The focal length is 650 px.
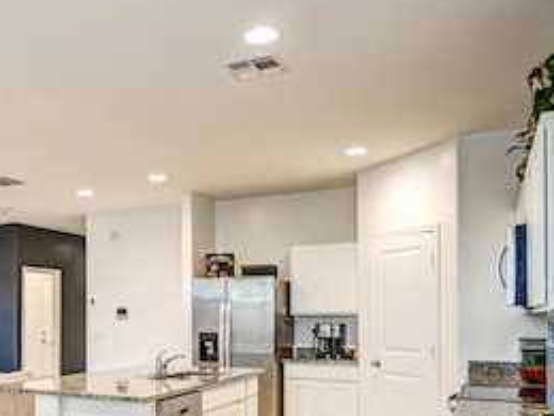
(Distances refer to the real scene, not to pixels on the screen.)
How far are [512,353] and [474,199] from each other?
3.90 feet

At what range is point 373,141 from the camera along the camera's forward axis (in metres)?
5.54

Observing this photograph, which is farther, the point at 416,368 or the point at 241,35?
the point at 416,368

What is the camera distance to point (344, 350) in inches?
278

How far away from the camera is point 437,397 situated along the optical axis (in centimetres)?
551

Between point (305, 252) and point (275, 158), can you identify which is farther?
point (305, 252)

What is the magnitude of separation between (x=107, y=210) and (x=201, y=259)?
1.52m

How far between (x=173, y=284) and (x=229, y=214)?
106 centimetres

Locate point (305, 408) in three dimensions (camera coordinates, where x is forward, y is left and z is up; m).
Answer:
(6.70, -0.29, -2.05)

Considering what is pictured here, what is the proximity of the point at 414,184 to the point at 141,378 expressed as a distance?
2.93m

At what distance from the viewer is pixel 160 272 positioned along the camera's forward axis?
777 cm

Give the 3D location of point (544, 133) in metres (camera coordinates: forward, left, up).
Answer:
(2.73, -0.94, 0.25)

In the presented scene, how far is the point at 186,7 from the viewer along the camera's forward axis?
3023 mm

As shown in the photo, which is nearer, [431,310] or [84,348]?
[431,310]

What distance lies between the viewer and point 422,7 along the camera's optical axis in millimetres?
3265

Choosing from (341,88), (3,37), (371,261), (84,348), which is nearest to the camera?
(3,37)

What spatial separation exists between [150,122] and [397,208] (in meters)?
2.53

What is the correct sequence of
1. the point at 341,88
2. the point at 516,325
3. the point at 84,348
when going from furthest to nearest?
the point at 84,348 > the point at 516,325 > the point at 341,88

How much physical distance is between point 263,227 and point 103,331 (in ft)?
7.82

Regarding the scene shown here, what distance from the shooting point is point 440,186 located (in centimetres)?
573

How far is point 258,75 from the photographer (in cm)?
389

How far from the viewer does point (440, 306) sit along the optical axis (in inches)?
220

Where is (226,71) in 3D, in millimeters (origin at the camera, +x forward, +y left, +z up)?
(3796, 299, 741)
